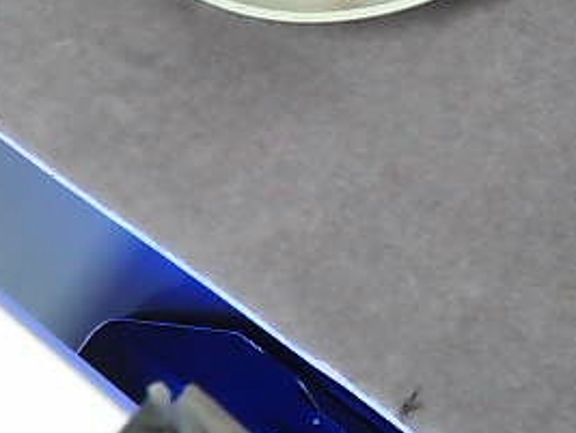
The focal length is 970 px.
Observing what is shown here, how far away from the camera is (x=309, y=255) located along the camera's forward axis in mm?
330

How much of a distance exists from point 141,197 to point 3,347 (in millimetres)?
77

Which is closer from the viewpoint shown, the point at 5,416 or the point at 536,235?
the point at 536,235

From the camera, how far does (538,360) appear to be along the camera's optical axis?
30.7cm

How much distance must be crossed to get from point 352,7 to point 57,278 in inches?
33.27

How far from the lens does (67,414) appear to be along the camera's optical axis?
341 mm

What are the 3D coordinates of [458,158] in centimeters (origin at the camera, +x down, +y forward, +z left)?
(-1.9, 32.5, -5.5)

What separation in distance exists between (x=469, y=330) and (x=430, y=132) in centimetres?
6.6

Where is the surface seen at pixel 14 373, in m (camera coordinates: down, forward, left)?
(0.058, 0.349, 0.101)

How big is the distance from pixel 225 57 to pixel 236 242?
0.069 meters

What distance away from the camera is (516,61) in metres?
0.327

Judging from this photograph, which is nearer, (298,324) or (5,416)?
(298,324)

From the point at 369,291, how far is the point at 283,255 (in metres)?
0.032

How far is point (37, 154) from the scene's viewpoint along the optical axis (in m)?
0.360

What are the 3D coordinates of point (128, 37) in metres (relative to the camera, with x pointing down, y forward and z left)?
(-0.067, 0.362, 0.060)

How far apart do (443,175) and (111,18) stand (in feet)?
0.454

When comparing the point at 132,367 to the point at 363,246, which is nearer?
the point at 363,246

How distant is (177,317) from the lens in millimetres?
1071

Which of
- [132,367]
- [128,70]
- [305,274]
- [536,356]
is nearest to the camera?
[536,356]

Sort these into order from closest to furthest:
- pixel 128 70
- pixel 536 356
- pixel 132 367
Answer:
pixel 536 356, pixel 128 70, pixel 132 367

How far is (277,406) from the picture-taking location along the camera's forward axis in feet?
3.057

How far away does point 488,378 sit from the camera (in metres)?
0.309

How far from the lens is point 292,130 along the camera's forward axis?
0.340 metres
